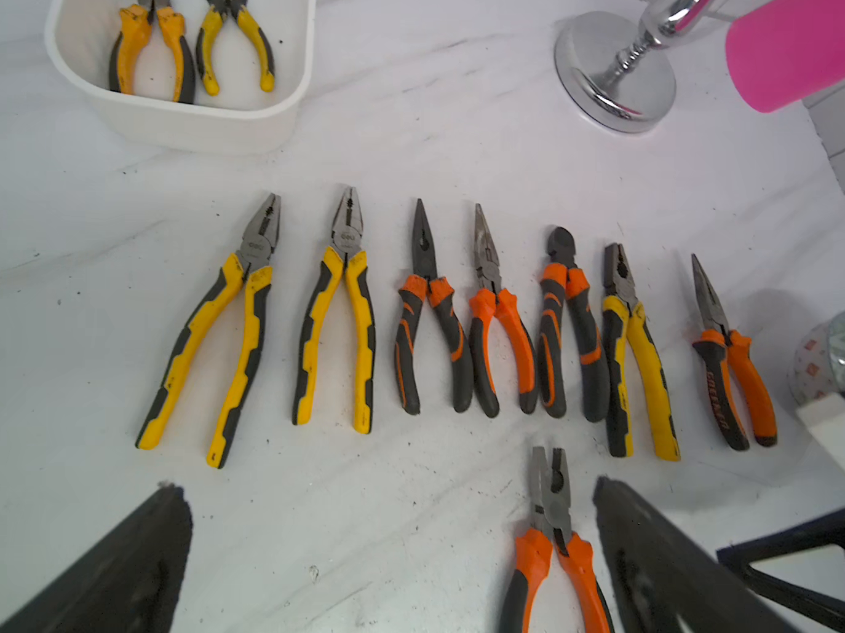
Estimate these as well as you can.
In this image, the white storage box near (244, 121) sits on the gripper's left.
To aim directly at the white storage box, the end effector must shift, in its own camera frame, up.
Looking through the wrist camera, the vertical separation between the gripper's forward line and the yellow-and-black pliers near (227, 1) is 11.8cm up.
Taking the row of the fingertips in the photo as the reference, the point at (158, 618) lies below it.
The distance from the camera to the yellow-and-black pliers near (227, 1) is 36.5cm.
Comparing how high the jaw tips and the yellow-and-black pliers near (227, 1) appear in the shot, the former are lower.
